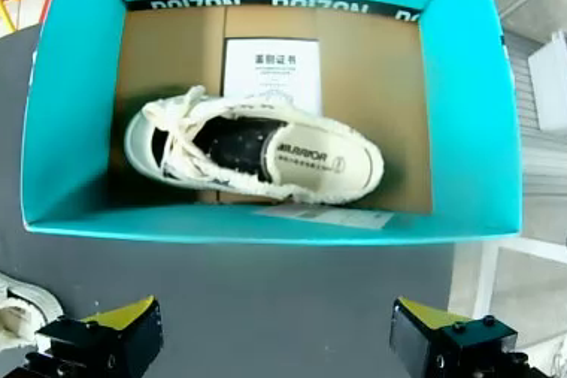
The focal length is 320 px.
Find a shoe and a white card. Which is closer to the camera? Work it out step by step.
Shoe: pixel (255, 145), depth ≈ 26.4 cm
White card: pixel (263, 67), depth ≈ 34.5 cm
Comparison: 26.4 < 34.5
Closer: shoe
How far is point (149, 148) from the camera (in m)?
0.285
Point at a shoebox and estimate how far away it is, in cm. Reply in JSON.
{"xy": [143, 20], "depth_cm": 33.8}
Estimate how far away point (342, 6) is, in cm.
32.7
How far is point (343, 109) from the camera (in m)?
0.345
